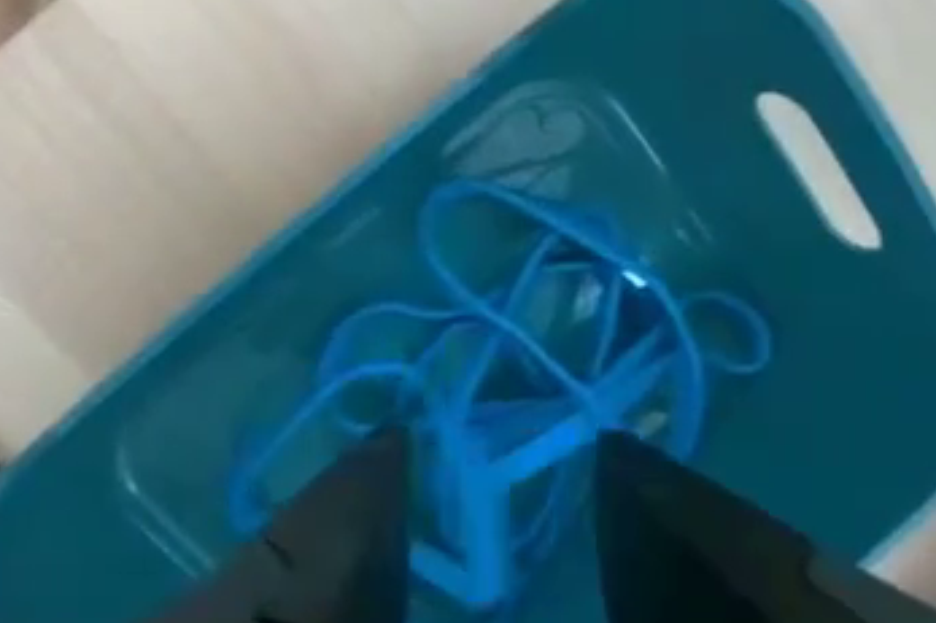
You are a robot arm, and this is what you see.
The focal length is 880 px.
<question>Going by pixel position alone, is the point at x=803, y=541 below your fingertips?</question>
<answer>Yes.</answer>
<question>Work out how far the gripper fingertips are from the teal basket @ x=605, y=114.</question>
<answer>It measures 0.095 m.</answer>
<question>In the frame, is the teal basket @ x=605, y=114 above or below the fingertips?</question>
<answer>In the frame, the teal basket @ x=605, y=114 is above the fingertips.</answer>
